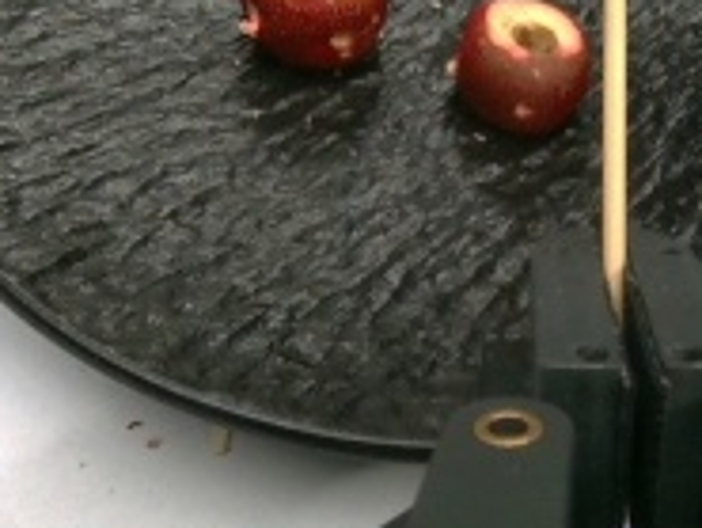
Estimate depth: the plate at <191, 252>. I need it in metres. 0.149
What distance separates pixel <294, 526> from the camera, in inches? 5.5
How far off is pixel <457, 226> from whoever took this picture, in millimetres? 161
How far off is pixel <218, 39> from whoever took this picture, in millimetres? 186
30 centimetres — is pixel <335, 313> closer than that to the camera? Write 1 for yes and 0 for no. 1
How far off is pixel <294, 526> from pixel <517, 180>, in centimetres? 8.0
